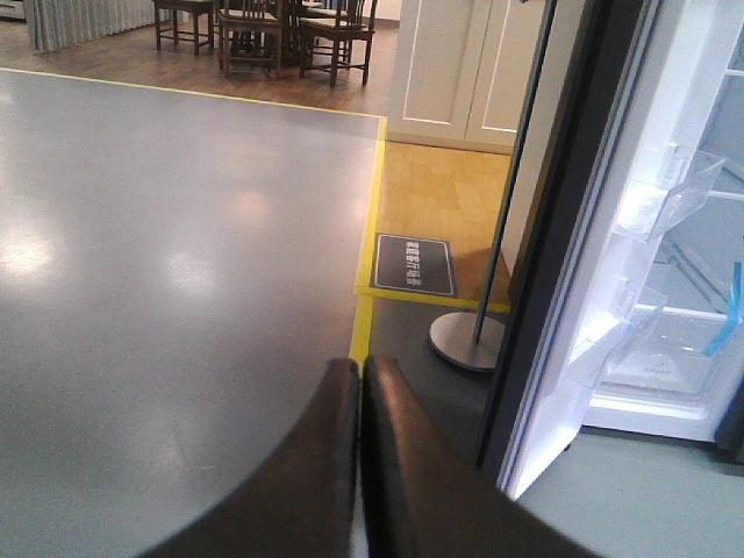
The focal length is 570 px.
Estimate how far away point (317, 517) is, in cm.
6.5
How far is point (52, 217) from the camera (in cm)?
220.8
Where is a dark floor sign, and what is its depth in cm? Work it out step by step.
Location: (412, 264)
Edges: (375, 260), (452, 269)
Apparent size = √((452 - 375)² + (269 - 260)²) = 78 px
True size ≈ 28.7 cm
Depth = focal length × true size / apparent size = 570 × 28.7 / 78 = 209.7 cm
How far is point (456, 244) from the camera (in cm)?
231.5
